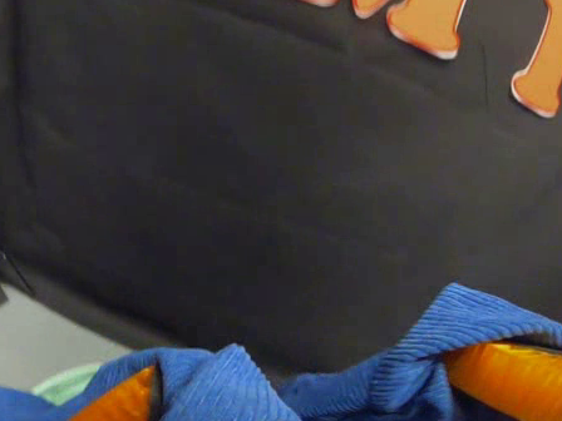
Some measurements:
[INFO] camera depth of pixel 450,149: 687 millimeters
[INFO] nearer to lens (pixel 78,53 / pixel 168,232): Pixel 78,53
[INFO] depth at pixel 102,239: 782 millimeters
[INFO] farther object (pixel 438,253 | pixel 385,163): Pixel 438,253
